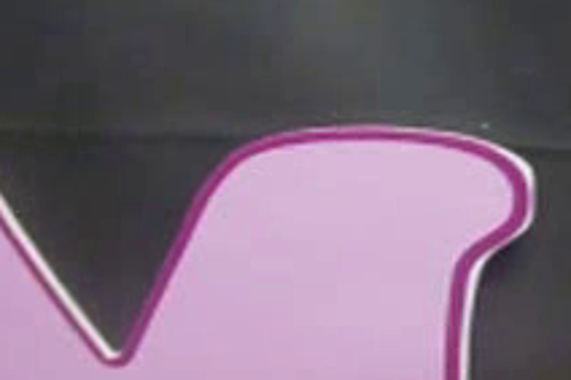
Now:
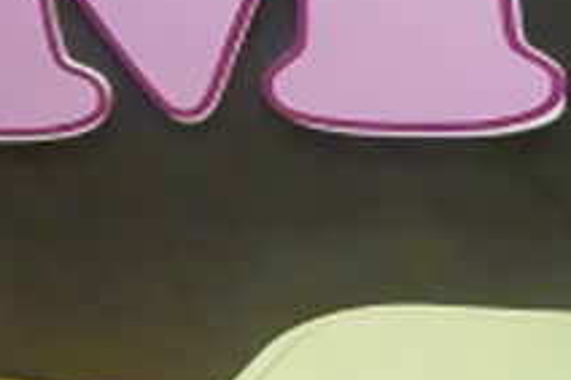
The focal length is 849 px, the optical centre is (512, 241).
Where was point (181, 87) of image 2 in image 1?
out of view
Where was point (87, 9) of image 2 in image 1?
out of view
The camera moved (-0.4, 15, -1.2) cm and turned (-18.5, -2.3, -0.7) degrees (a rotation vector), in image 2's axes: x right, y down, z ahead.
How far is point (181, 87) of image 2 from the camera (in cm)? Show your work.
Match in image 1: out of view, so can't triangulate
Depth by eye ≈ 44.3 cm
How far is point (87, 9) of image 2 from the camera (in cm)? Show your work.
Match in image 1: out of view, so can't triangulate
Depth by eye ≈ 41.0 cm
